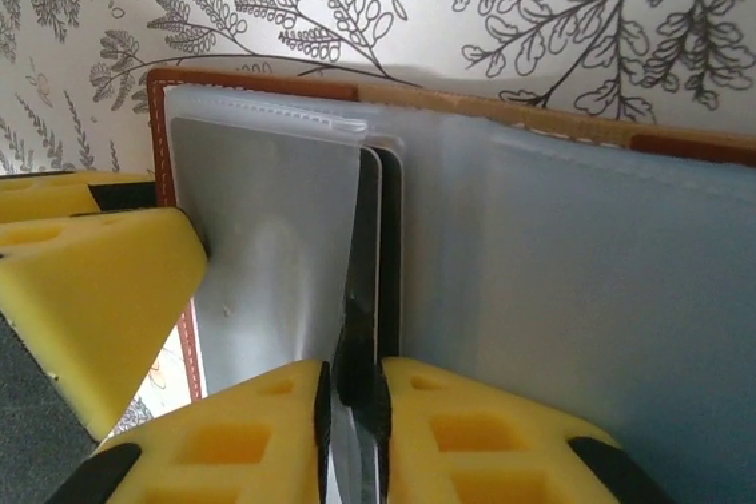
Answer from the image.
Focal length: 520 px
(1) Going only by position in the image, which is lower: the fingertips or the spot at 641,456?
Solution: The spot at 641,456.
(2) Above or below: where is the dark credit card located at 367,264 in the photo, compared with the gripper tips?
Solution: Above.
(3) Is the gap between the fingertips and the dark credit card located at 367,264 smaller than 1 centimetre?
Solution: No.
